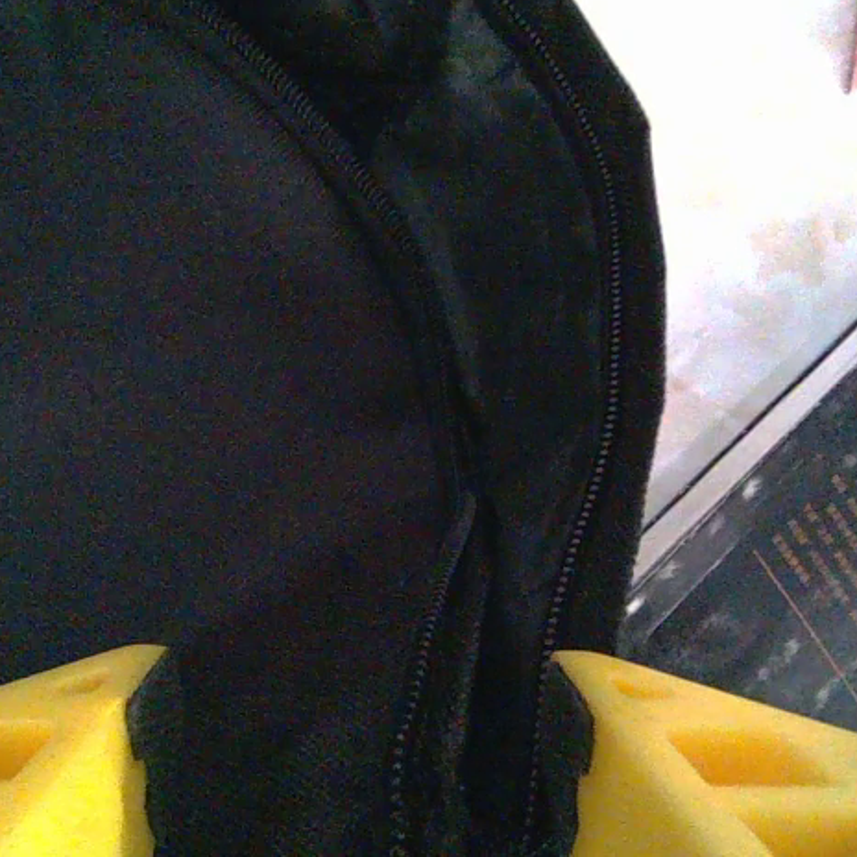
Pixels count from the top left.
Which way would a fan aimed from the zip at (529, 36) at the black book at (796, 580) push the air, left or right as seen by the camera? right
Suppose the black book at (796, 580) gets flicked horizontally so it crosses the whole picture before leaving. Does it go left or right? left
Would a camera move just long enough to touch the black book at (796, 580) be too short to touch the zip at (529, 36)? no
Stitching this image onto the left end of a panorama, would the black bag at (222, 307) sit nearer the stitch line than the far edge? no
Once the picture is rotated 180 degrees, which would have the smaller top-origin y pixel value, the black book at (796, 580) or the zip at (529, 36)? the black book
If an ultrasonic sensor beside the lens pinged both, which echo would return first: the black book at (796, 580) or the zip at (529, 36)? the zip
